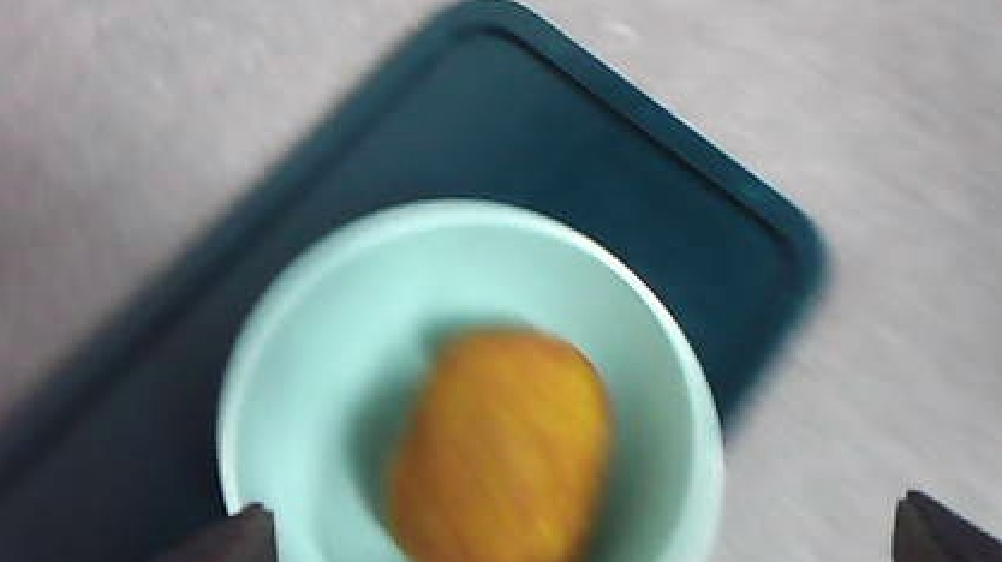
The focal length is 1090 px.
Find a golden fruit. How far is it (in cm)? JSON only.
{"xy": [498, 457], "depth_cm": 28.8}
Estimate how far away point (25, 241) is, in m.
0.330
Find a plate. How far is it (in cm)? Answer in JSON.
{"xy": [332, 462], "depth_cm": 31.7}
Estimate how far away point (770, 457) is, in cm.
34.7
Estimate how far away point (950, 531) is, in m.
0.109
